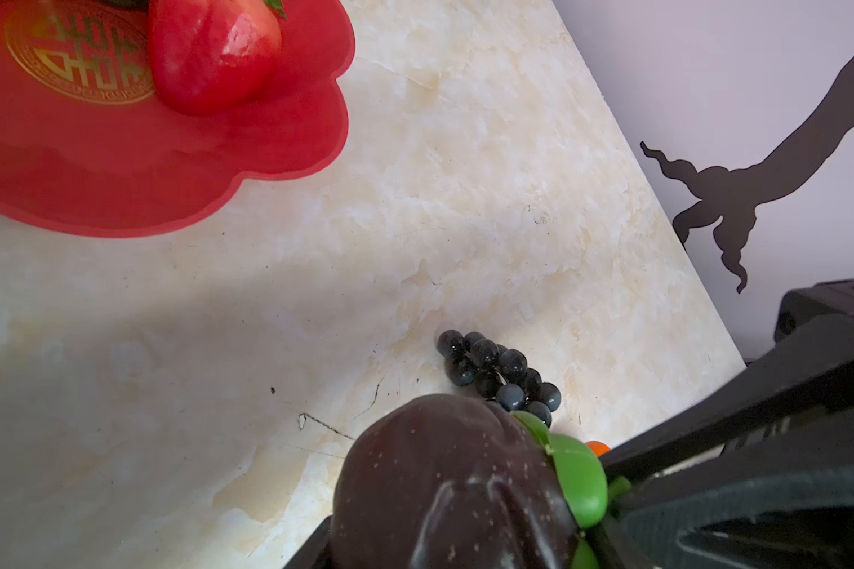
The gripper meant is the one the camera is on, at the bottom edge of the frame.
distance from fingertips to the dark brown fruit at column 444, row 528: 3 cm
